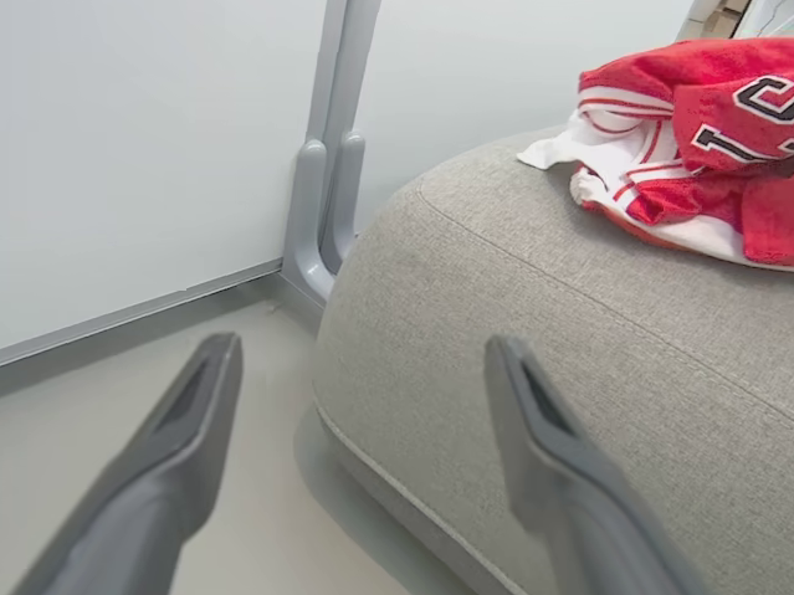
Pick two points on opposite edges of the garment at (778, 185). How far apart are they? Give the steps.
Actual size ~ 13.6 cm
Endpoints: (768, 37), (784, 269)
Apparent size = sqrt((784 - 768)**2 + (269 - 37)**2) = 233 px
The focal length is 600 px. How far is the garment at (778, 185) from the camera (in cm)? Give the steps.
Depth = focal length * actual size / apparent size = 600 * 13.6 / 233 = 35.0 cm
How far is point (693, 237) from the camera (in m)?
0.370
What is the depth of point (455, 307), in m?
0.409
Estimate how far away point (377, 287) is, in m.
0.456
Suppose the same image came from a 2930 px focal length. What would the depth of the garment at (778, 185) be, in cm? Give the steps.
Depth = focal length * actual size / apparent size = 2930 * 13.6 / 233 = 171.0 cm
